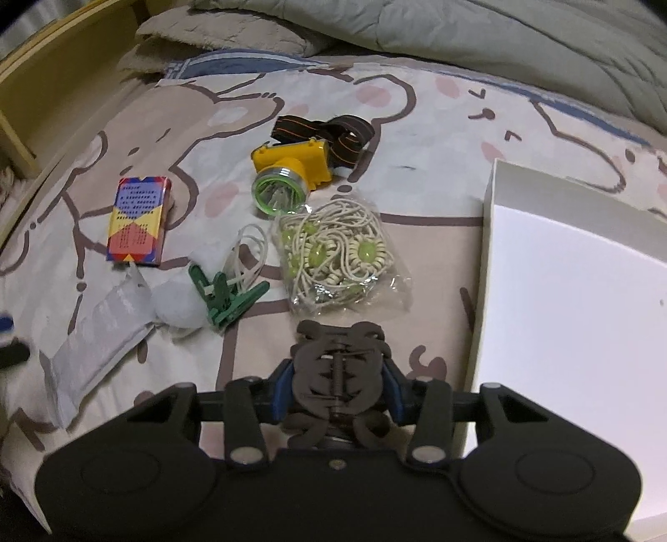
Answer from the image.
What depth does the camera see the yellow headlamp at [291, 171] at (inches)?
9.6
Guess how far the white box at [575, 292] is from the lens. Answer in inches.
8.0
what depth is pixel [393, 228] at
Answer in inches.
10.0
Please report the distance between the lens and the colourful card box at [138, 220]. Answer in inches.
10.0
